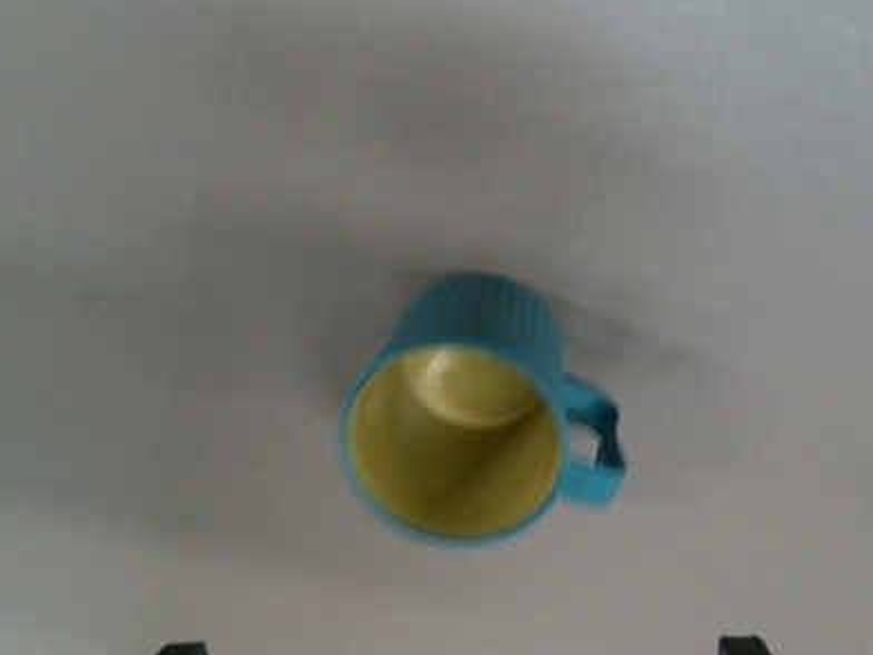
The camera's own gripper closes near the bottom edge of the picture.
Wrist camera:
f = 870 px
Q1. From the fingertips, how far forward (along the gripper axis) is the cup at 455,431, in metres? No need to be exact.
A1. Approximately 0.24 metres

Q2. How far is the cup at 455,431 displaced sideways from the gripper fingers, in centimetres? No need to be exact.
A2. Left by 2 centimetres

